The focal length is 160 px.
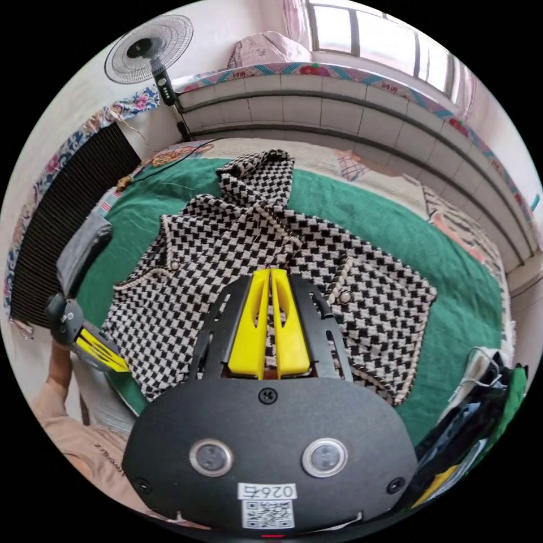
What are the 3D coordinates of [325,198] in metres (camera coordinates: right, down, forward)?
(0.145, -0.217, 0.408)

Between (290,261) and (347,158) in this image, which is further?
(347,158)

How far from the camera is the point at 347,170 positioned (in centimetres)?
49.0

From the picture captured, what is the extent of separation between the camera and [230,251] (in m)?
0.372

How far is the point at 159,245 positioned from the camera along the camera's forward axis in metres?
0.416

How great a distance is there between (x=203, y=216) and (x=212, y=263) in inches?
6.42

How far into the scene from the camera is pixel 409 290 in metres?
0.283

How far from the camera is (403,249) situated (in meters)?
0.333

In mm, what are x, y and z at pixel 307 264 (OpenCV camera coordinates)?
(74, -24, 345)

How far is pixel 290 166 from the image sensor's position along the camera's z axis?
0.447m

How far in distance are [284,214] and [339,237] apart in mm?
137

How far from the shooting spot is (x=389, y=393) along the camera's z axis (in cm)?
19.8

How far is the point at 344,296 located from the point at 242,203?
346mm

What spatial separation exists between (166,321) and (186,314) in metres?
0.062

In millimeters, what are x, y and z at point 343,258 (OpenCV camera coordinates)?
(153, -39, 334)

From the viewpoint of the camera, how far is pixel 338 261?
0.336 meters

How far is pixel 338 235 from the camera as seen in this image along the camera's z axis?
13.43 inches

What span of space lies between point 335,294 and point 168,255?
43.0 centimetres

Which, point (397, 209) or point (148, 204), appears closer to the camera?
point (397, 209)

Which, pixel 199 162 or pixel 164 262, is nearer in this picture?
pixel 164 262

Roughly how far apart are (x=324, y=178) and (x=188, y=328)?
0.570 metres
